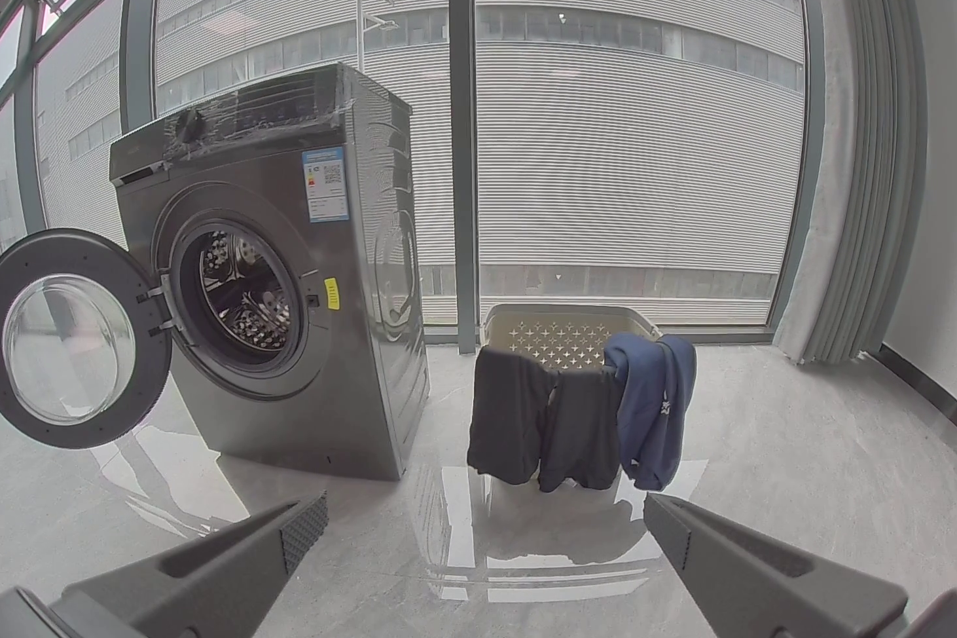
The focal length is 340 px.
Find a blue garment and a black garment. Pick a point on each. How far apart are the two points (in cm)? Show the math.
Blue garment: pixel (656, 373), depth ~ 56.4 cm
Black garment: pixel (512, 387), depth ~ 60.2 cm
Gap across the image ~ 25.8 cm
Depth gap = 60.2 - 56.4 = 3.8 cm
Total distance = sqrt(gap across the image**2 + depth gap**2) = sqrt(25.8**2 + 3.8**2) = 26.1 cm
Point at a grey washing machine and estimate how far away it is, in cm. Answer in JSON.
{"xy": [264, 202], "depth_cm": 47.9}
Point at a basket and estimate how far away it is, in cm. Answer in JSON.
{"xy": [556, 335], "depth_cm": 85.0}
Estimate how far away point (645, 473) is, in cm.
60.9
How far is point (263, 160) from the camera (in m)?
0.45
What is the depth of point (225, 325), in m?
0.68
